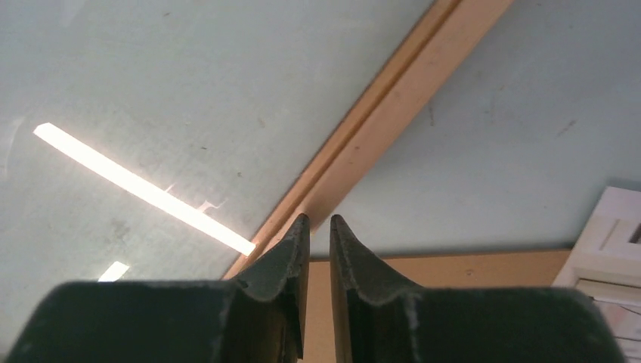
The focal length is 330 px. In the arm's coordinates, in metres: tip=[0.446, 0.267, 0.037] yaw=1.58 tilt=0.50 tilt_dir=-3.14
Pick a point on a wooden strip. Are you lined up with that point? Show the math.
Wooden strip: at (457, 22)
Spot straight below the gripper: (319, 212)
Offset right in the picture ~ 0.053 m
Offset up in the picture ~ 0.082 m
Picture right, in the arm's axes = (cos(yaw), sin(yaw)) = (cos(1.58), sin(1.58)) = (-0.009, 1.000)
Picture up, in the arm's axes = (-sin(yaw), cos(yaw)) = (-1.000, -0.009)
Move = offset right * picture right + offset up * picture up = 0.053 * (-0.009, 1.000) + 0.082 * (-1.000, -0.009) = (-0.082, 0.052) m
Target = tip + move = (0.446, 0.267) + (-0.082, 0.052) = (0.364, 0.319) m
Length of the move = sqrt((-0.082)**2 + 0.052**2) = 0.097 m
Lined up (within 0.02 m)? 0.097 >= 0.02, so no
